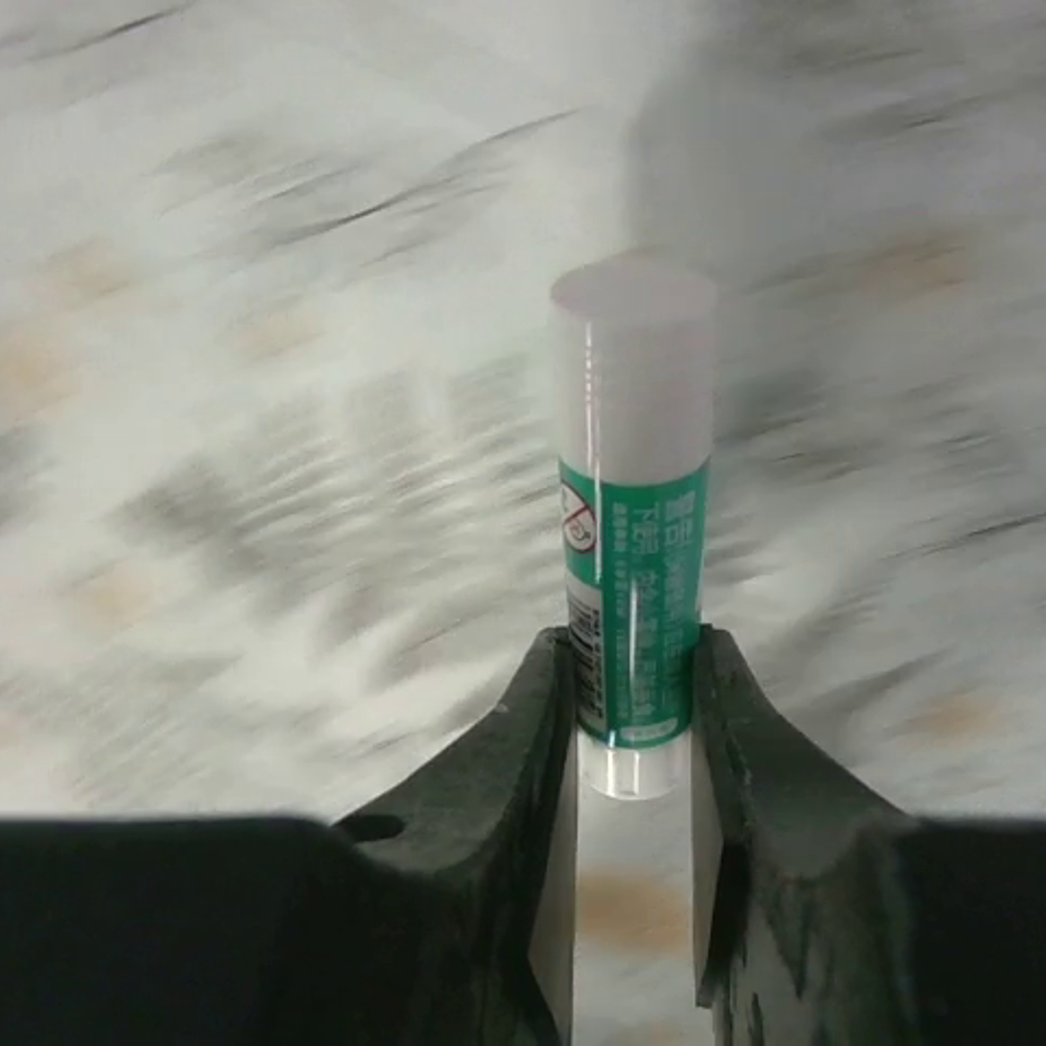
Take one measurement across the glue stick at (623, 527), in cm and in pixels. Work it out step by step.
Real size ≈ 1.7 cm
Opposite edges: (563, 527), (702, 527)
Size in pixels = 702 − 563 = 139 px
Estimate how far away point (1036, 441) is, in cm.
14.4
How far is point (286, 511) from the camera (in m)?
0.181
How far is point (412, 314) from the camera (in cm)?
14.7
